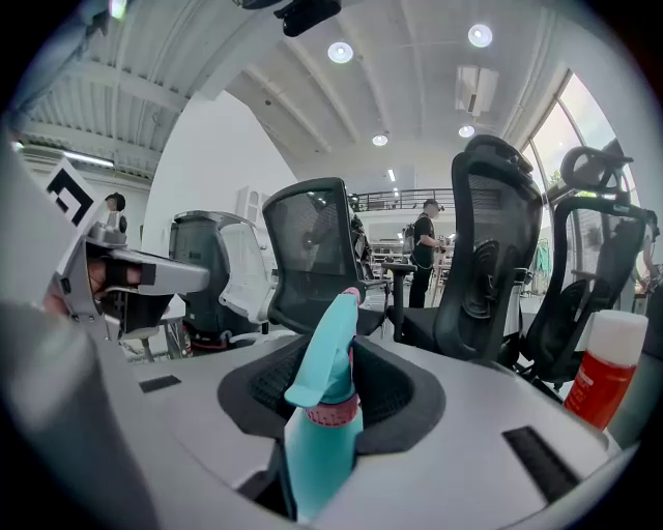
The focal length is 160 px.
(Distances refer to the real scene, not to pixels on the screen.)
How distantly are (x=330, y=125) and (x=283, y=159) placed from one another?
9.295 feet

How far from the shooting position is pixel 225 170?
2034mm

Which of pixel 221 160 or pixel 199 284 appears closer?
pixel 199 284

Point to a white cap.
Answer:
(618, 337)

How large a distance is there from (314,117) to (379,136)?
2.301m

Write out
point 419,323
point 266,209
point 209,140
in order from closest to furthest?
point 419,323
point 266,209
point 209,140

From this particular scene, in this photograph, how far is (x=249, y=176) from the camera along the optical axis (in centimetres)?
246.2

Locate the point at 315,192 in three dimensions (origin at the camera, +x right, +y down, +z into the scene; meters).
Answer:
(-0.053, -0.227, 0.480)

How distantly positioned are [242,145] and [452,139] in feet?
18.808

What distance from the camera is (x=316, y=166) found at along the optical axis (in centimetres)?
585.8

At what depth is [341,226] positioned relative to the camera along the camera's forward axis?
18.96 inches

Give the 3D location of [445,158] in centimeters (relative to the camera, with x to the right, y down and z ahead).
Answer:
(351.6, -319.7, 368.6)

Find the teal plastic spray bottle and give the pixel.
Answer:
[318, 429]

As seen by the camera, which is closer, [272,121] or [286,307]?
[286,307]

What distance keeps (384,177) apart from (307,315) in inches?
225.22

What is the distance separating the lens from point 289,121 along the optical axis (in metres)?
4.093

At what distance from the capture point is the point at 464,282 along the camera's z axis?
369 millimetres

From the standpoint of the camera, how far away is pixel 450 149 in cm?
353.3

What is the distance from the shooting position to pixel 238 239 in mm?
830
